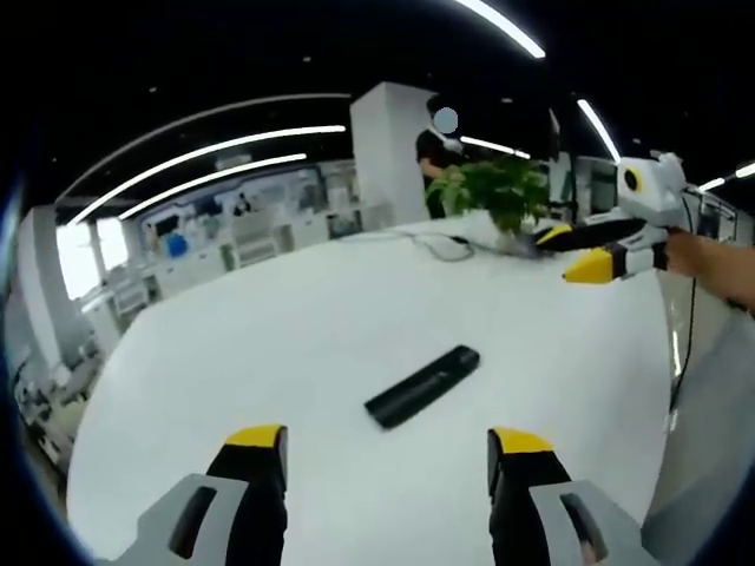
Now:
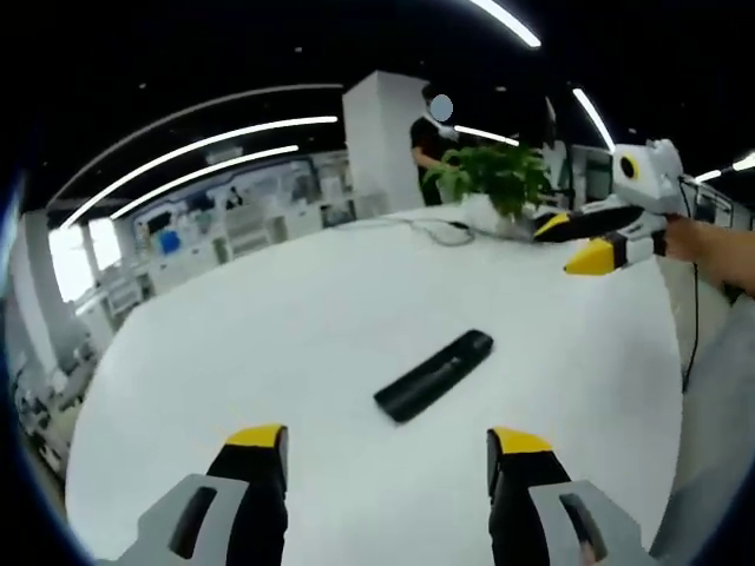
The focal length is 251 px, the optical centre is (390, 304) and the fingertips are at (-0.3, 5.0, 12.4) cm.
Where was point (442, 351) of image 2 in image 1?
[431, 365]
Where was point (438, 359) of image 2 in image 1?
[426, 372]
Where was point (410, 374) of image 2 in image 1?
[399, 385]
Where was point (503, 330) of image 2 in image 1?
[494, 346]
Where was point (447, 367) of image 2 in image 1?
[434, 380]
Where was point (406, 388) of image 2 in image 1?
[395, 398]
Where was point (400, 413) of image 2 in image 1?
[388, 420]
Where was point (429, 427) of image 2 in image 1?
[419, 434]
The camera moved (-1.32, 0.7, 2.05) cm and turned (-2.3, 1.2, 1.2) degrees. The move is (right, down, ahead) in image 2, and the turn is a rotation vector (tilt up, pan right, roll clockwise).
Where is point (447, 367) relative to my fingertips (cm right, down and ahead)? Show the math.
Match in image 1: (434, 380)
Lens distortion: small
With the camera's turn undone = (434, 380) rotated by (2.3, -1.2, -1.2) degrees = (430, 368)
Disparity in x = 430 − 447 = -17 px
Pixels from centre = 430 − 390 = 40 px
Depth = (focal length × move right − pixels from centre × move ahead) ÷ disparity = (251 × (-1.32) − 40 × 2.05) ÷ (-17) = (-331.32 − 82) ÷ (-17) = -413.32 ÷ (-17) = 24.3 cm
Right of the camera ≈ 5.7 cm
Down from the camera ≈ 6.3 cm
Offset = (right, down, depth) − fingertips = (5.7, 6.3, 24.3) − (-0.3, 5.0, 12.4) = (6.0, 1.3, 11.9) cm
Is that point where the fingertips would close? no
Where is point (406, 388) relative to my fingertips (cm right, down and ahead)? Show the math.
Match in image 1: (395, 398)
Lens distortion: small
With the camera's turn undone = (395, 398) rotated by (2.3, -1.2, -1.2) degrees = (392, 387)
Disparity in x = 392 − 406 = -14 px
Pixels from centre = 392 − 390 = 2 px
Depth = (focal length × move right − pixels from centre × move ahead) ÷ disparity = (251 × (-1.32) − 2 × 2.05) ÷ (-14) = (-331.32 − 4.1) ÷ (-14) = -335.42 ÷ (-14) = 24.0 cm
Right of the camera ≈ 1.5 cm
Down from the camera ≈ 8.4 cm
Offset = (right, down, depth) − fingertips = (1.5, 8.4, 24.0) − (-0.3, 5.0, 12.4) = (1.8, 3.4, 11.6) cm
Is that point where the fingertips would close? no
